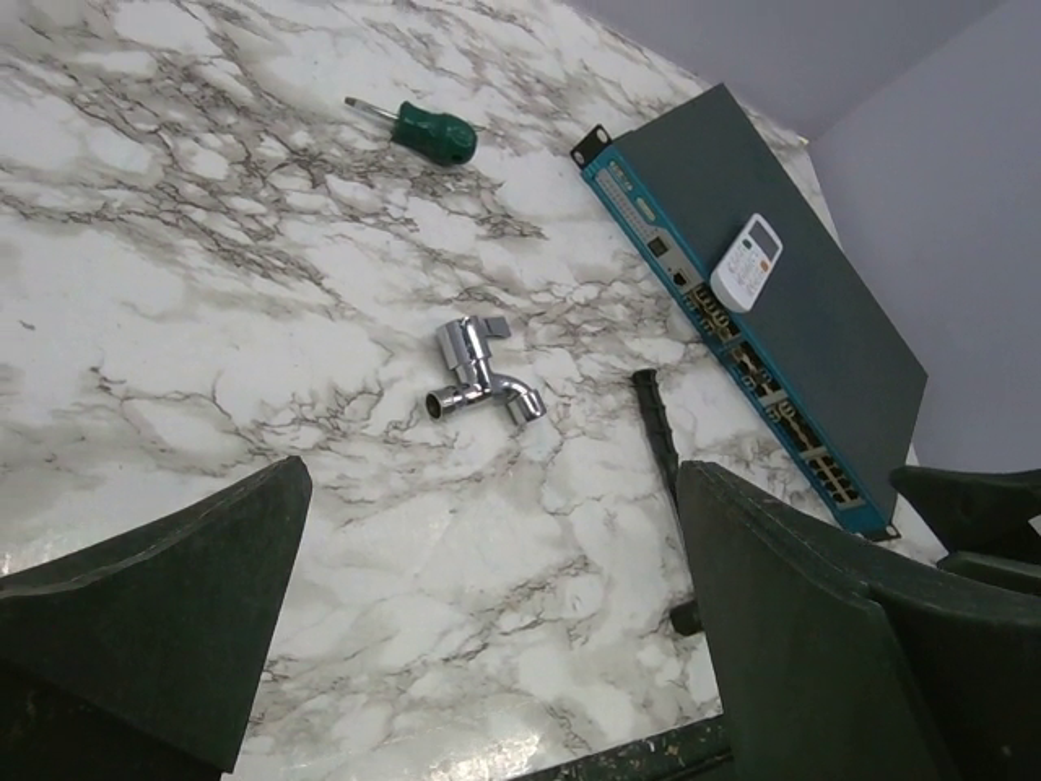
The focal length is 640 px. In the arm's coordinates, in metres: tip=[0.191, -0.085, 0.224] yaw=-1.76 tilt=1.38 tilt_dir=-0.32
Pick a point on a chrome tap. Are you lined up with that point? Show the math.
Chrome tap: at (461, 337)
Going straight down, the gripper lands at: (264, 602)
Error right in the picture ≈ 0.086 m
Error up in the picture ≈ 0.167 m
Picture right, in the arm's axes = (cos(yaw), sin(yaw)) = (cos(-1.76), sin(-1.76)) = (-0.188, -0.982)
Picture up, in the arm's axes = (-sin(yaw), cos(yaw)) = (0.982, -0.188)
Move = error right · picture right + error up · picture up = 0.086 · (-0.188, -0.982) + 0.167 · (0.982, -0.188) = (0.148, -0.116) m
New position = tip + move = (0.191, -0.085) + (0.148, -0.116) = (0.339, -0.201) m
Distance to move = √(0.148² + (-0.116)²) = 0.188 m
Lined up (within 0.02 m)? 0.188 ≥ 0.02, so no
